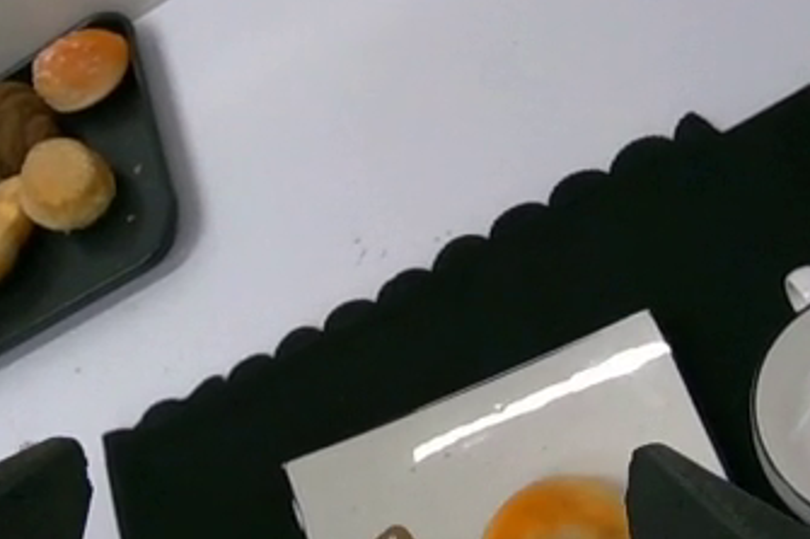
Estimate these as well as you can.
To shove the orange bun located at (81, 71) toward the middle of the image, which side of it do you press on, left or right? left
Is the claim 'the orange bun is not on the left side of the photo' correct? no
